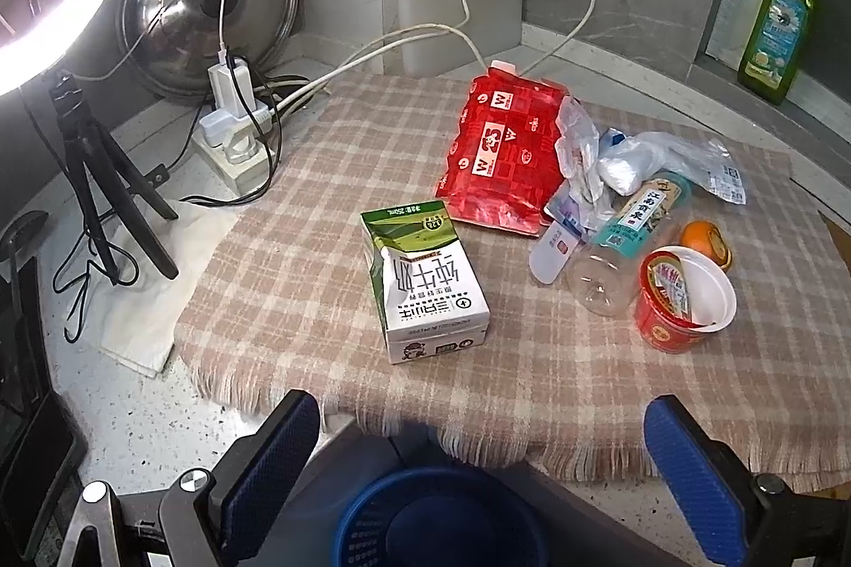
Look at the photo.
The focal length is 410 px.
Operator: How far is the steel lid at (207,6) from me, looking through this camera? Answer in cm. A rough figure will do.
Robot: approx. 37cm
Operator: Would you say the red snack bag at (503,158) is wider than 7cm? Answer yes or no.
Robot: yes
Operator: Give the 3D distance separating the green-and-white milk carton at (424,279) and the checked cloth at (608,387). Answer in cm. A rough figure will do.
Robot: approx. 14cm
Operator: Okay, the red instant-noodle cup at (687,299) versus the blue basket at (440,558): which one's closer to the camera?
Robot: the red instant-noodle cup
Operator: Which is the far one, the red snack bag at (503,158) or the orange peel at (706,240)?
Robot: the red snack bag
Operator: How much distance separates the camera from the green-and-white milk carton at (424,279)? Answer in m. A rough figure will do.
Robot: approx. 0.26m
